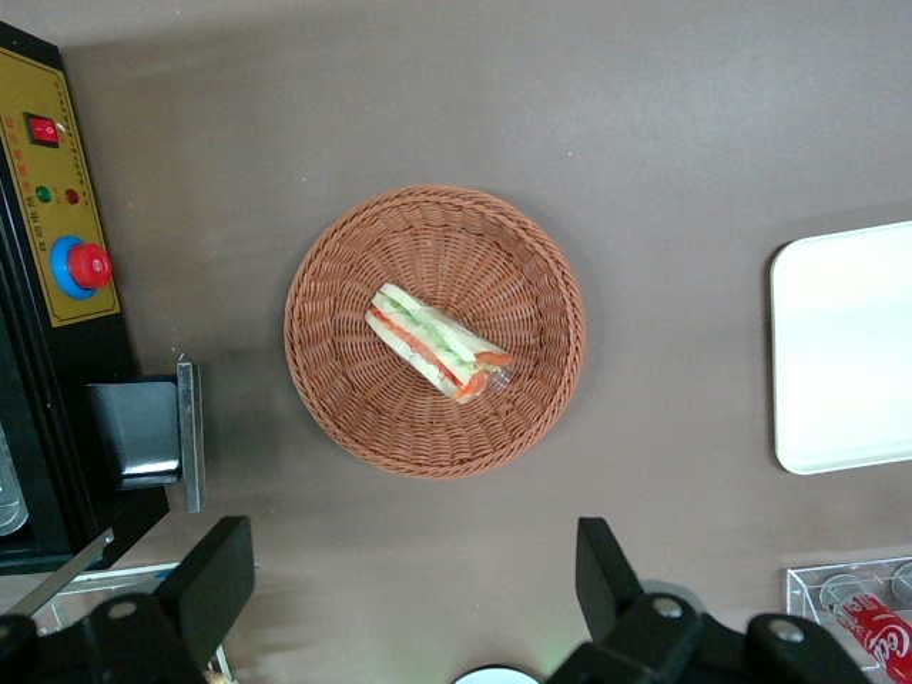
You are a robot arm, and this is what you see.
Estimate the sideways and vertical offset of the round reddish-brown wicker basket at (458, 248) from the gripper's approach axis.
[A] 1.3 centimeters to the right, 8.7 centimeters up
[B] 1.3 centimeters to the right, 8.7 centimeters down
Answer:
[A]
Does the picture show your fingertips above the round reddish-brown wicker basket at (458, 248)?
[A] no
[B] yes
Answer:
[A]
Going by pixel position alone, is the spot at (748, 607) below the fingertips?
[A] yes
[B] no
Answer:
[A]
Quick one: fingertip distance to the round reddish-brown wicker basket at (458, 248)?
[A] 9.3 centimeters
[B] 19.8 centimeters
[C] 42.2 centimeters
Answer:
[C]
